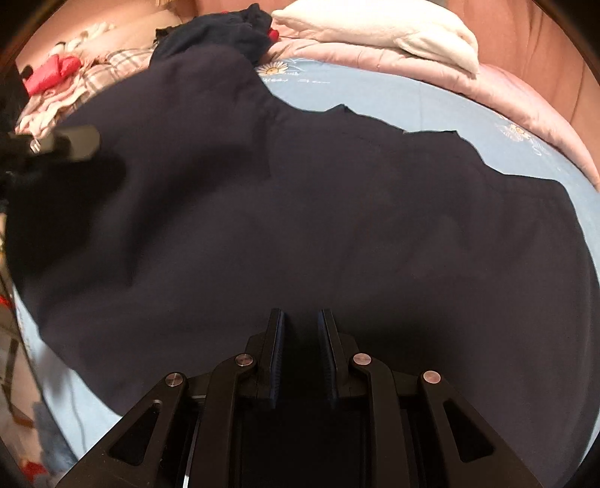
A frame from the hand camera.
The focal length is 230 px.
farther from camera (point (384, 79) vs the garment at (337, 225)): point (384, 79)
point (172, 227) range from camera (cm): 14.1
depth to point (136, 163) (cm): 13.6
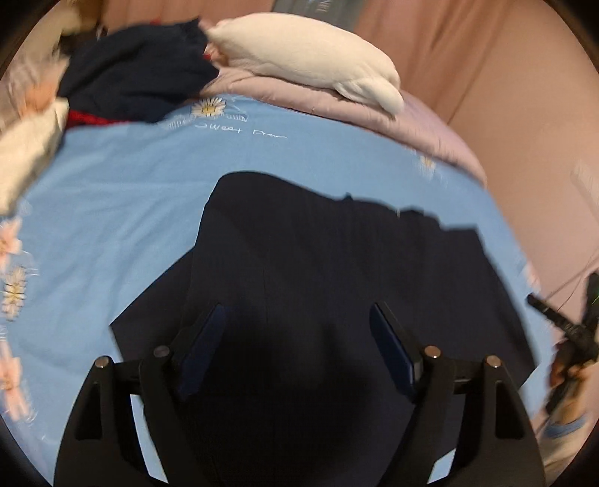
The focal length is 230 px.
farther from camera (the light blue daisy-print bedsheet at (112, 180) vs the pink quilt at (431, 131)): pink quilt
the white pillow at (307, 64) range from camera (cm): 40.0
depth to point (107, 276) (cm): 18.9
